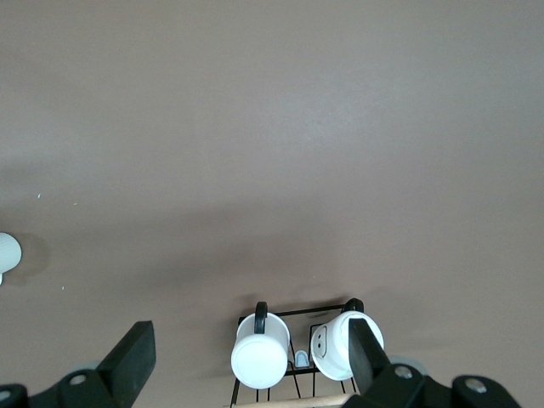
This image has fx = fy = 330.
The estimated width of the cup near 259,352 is 3.3 inches.
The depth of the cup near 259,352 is 19.9 inches.
